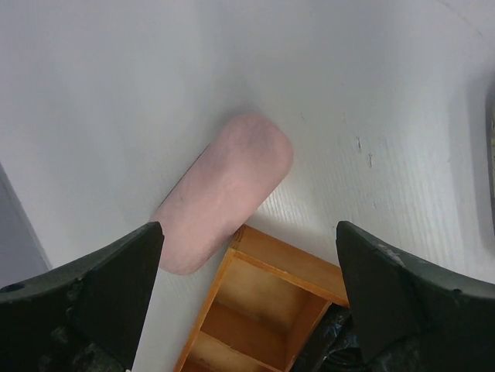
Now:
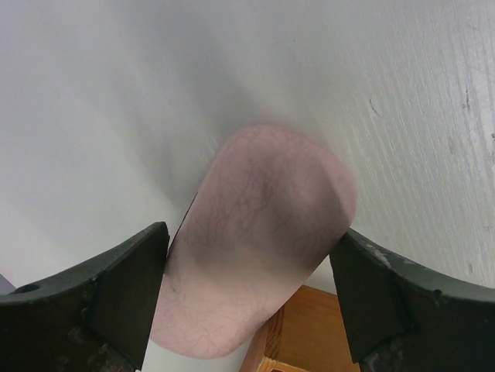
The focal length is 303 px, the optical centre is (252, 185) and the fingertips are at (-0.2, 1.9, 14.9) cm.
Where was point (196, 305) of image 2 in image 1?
[192, 213]
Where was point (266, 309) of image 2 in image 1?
[233, 222]
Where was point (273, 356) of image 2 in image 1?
[234, 248]
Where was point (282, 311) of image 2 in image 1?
[242, 233]
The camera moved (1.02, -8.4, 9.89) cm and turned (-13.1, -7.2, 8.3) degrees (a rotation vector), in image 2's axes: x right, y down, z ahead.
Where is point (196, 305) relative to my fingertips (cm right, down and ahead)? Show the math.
In image 1: (192, 213)
Lens distortion: small
Corrected for the turn = (192, 213) rotated by (13.1, 7.2, -8.3) degrees = (230, 149)
Shift in y = 149 - 305 = -156 px
Pixels from centre = 149 - 185 = -36 px
Depth = (focal length * move down - pixels from centre * move ahead) / shift = (303 * (-8.4) - (-36) * 9.89) / (-156) = (-2545.2 - (-356.04)) / (-156) = -2189.16 / (-156) = 14.0 cm
Right of the camera = (x - centre x) * depth / focal length = (196 - 252) * 14.0 / 303 = -2.6 cm
Down from the camera = (y - centre y) * depth / focal length = (305 - 185) * 14.0 / 303 = 5.5 cm
From the fingertips = (right, down, depth) - fingertips = (-2.6, 5.5, 14.0) - (-0.2, 1.9, 14.9) = (-2.4, 3.6, -0.9) cm
Between the fingers? maybe
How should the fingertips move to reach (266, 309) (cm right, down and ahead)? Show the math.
In image 1: (233, 222)
Lens distortion: small
Corrected for the turn = (233, 222) rotated by (13.1, 7.2, -8.3) degrees = (272, 152)
Shift in y = 152 - 309 = -157 px
Pixels from centre = 152 - 185 = -33 px
Depth = (focal length * move down - pixels from centre * move ahead) / shift = (303 * (-8.4) - (-33) * 9.89) / (-157) = (-2545.2 - (-326.37)) / (-157) = -2218.83 / (-157) = 14.1 cm
Right of the camera = (x - centre x) * depth / focal length = (266 - 252) * 14.1 / 303 = 0.7 cm
Down from the camera = (y - centre y) * depth / focal length = (309 - 185) * 14.1 / 303 = 5.8 cm
From the fingertips = (right, down, depth) - fingertips = (0.7, 5.8, 14.1) - (-0.2, 1.9, 14.9) = (0.9, 3.9, -0.8) cm
Between the fingers? no
